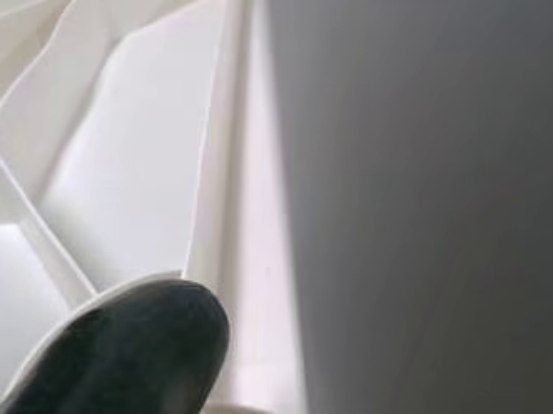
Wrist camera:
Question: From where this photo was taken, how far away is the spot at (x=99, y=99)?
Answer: Estimated at 30.8 cm.

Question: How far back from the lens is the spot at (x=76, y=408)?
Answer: The depth is 6.4 cm.

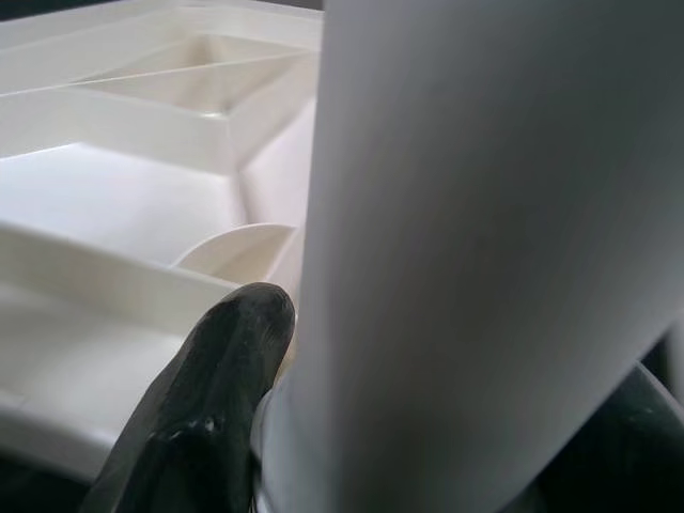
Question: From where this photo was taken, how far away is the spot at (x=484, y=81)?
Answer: Estimated at 4.9 cm.

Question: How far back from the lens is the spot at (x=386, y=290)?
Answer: The depth is 6.1 cm.

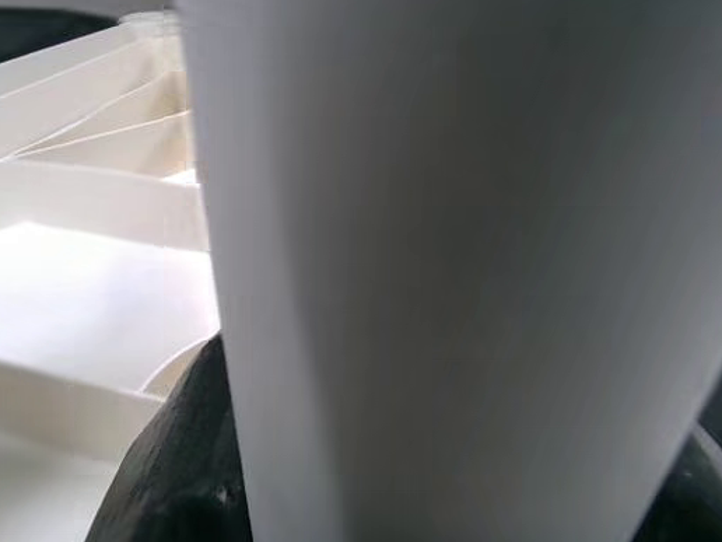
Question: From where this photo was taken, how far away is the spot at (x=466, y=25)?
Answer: Estimated at 4.4 cm.

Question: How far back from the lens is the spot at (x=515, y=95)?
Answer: The depth is 4.6 cm.

